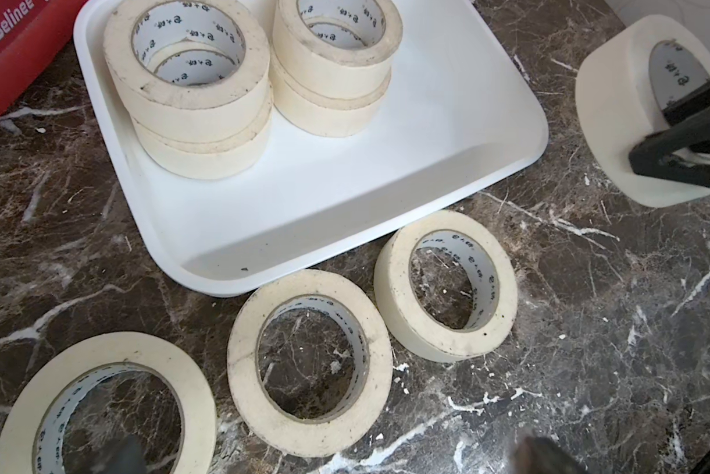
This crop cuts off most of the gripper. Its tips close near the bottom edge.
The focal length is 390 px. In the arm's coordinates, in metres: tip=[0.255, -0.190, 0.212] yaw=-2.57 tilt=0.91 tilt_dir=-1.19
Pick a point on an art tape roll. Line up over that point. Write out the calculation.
Art tape roll: pixel (323, 292)
Spot straight below the gripper: (266, 434)
Error right in the image: about 0.035 m
Error up in the image: about 0.088 m
Image right, in the arm's axes = (cos(yaw), sin(yaw)) = (cos(-2.57), sin(-2.57)) = (-0.841, -0.541)
Image up, in the arm's axes = (-sin(yaw), cos(yaw)) = (0.541, -0.841)
Move = error right * image right + error up * image up = 0.035 * (-0.841, -0.541) + 0.088 * (0.541, -0.841) = (0.018, -0.093) m
Target = tip + move = (0.255, -0.190) + (0.018, -0.093) = (0.273, -0.283) m
Distance to move = sqrt(0.018^2 + (-0.093)^2) = 0.095 m
Lined up to begin with (within 0.02 m)? 0.095 >= 0.02, so no
